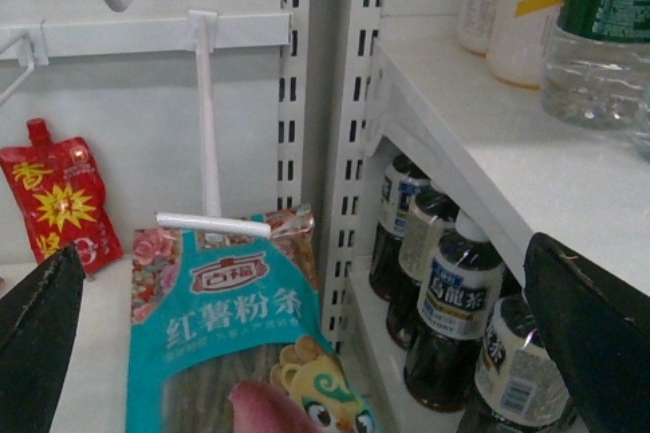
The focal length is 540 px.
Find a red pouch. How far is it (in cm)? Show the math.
Position in the image: (54, 176)
Edge pixels: (22, 211), (102, 181)
Size in the image = sqrt((102 - 22)^2 + (211 - 181)^2) = 85 px
Physical size ≈ 8.7 cm
Depth = focal length * physical size / size in the image = 540 * 8.7 / 85 = 55.3 cm
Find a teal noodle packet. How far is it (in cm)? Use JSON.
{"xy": [227, 313], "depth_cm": 47.4}
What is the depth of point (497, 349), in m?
0.376
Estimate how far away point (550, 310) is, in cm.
9.2
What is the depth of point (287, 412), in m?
0.391
